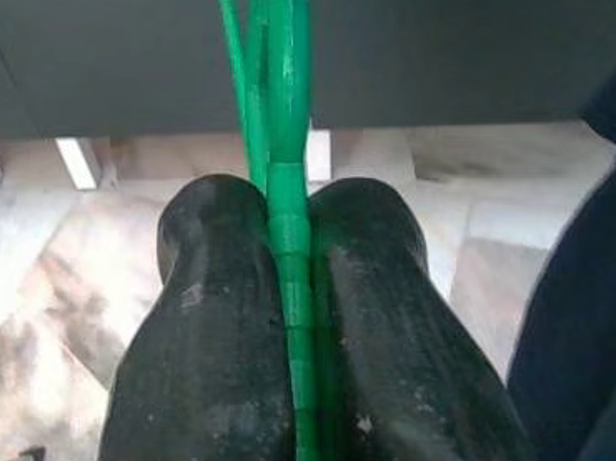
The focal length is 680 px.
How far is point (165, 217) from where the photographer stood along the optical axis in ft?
0.305

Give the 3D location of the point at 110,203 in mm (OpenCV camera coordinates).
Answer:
(-337, -45, 1137)

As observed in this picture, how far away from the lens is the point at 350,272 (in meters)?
0.075

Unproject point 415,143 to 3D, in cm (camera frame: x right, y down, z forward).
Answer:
(18.1, -14.8, 117.0)

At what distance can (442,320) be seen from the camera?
0.227 feet

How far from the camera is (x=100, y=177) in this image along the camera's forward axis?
3.818 feet

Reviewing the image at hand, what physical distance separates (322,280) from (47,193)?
1175 mm

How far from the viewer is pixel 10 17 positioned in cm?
75.9

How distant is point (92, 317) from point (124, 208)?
0.684ft

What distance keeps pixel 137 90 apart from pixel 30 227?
16.03 inches

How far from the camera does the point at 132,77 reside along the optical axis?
0.832 meters

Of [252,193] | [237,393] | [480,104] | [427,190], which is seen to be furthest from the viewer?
[427,190]

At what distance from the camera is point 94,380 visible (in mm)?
942

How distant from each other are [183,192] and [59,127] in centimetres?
88.1

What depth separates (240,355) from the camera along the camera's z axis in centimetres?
6.2

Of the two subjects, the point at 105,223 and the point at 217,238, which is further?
the point at 105,223

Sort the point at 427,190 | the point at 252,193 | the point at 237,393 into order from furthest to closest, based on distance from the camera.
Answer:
the point at 427,190 > the point at 252,193 > the point at 237,393

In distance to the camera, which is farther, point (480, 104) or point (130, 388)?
point (480, 104)

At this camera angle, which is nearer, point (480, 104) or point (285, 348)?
point (285, 348)

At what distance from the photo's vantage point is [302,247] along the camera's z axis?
0.281 feet

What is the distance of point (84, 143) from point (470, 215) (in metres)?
0.626

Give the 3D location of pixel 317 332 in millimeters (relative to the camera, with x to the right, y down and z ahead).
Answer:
(1, 11, 78)
